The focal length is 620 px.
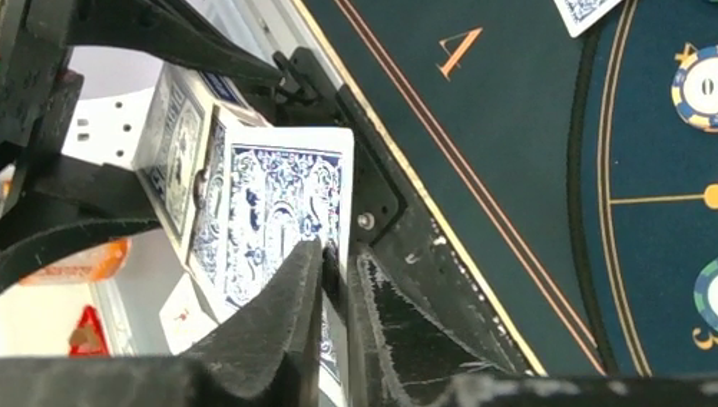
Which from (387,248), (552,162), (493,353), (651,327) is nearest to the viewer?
(651,327)

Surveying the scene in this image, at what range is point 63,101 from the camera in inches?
9.71

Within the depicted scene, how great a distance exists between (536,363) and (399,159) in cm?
18.2

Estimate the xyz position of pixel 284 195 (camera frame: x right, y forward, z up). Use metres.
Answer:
(-0.021, 0.173, 0.002)

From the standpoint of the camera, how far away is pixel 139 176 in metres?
0.277

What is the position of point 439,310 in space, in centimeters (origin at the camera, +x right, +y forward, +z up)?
(5.8, 46.1, -7.8)

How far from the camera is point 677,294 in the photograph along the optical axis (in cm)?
33.6

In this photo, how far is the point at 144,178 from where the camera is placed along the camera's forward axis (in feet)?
0.893

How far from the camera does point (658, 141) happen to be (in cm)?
34.4

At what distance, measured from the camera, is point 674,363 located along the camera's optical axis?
33.8 centimetres

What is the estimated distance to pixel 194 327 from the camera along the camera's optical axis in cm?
72.2

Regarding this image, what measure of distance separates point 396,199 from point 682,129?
0.692 ft

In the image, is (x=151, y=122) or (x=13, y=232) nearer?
(x=13, y=232)

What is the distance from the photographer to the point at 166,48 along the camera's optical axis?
0.220 metres

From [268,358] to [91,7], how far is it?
0.481 ft

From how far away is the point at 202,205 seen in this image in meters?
0.216

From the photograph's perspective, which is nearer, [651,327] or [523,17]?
[651,327]

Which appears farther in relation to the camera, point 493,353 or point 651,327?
point 493,353

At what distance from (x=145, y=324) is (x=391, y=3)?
0.550m

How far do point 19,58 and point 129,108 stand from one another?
0.823 ft

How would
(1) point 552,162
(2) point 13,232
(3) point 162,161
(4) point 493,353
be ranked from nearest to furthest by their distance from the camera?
(2) point 13,232 < (3) point 162,161 < (1) point 552,162 < (4) point 493,353

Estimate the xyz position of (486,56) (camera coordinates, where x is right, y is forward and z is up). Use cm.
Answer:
(8.8, 43.0, 10.2)

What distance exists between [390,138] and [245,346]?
423mm
